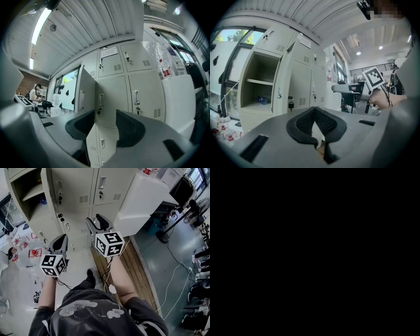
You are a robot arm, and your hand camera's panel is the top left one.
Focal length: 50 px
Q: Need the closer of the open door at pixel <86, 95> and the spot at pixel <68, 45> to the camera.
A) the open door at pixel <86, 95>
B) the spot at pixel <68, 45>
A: A
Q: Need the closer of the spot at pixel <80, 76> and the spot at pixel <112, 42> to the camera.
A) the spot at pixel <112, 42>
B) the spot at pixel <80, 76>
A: B
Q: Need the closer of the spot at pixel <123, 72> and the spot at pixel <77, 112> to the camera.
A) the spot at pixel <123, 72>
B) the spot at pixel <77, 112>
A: B
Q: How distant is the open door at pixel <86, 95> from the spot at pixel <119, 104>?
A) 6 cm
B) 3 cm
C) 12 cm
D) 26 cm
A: D
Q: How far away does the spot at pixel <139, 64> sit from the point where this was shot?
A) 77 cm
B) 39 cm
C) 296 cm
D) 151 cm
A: B
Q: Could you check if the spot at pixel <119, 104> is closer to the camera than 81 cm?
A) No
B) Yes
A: B
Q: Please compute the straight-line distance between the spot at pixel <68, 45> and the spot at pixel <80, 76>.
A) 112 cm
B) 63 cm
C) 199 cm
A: C
